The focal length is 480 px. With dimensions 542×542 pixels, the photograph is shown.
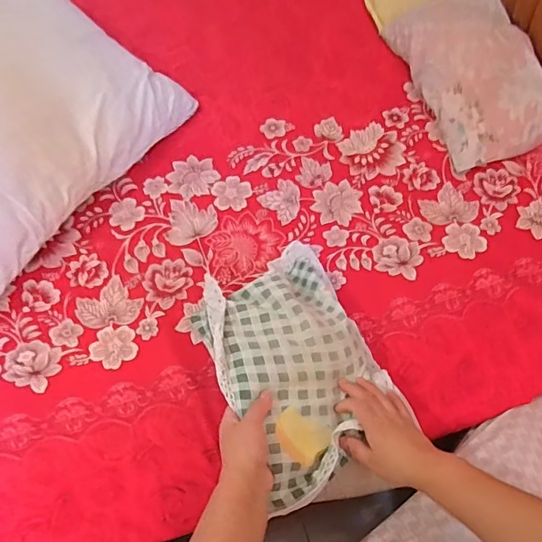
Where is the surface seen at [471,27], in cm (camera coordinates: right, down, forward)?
(36.7, -42.8, 91.4)

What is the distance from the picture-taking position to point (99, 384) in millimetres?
723

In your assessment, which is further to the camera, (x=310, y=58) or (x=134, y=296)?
(x=310, y=58)

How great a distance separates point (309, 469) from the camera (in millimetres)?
538

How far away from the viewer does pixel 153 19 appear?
1.091 meters

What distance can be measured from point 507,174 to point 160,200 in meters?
0.606

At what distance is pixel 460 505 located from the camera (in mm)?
443

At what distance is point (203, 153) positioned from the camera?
93.8 cm

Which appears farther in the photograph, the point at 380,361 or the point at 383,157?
the point at 383,157

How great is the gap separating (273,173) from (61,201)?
1.116 feet

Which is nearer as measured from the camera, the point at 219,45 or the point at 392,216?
the point at 392,216

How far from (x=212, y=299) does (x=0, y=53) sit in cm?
46.2

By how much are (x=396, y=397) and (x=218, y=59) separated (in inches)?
29.82

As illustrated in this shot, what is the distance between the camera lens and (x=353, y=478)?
1.864 feet

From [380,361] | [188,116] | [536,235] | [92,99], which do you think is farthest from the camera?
[188,116]

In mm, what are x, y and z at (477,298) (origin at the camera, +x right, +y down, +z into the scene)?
(325, 43, 723)

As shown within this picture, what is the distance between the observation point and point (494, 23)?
2.978 feet

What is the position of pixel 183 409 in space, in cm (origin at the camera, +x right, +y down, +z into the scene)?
(-12.0, 20.0, 68.2)

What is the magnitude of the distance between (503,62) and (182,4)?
2.109 feet

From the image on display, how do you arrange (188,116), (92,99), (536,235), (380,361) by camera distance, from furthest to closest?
(188,116) > (92,99) > (536,235) > (380,361)

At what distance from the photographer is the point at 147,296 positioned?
79.6cm

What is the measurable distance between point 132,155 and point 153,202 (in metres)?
0.083

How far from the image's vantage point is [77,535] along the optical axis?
0.595 metres
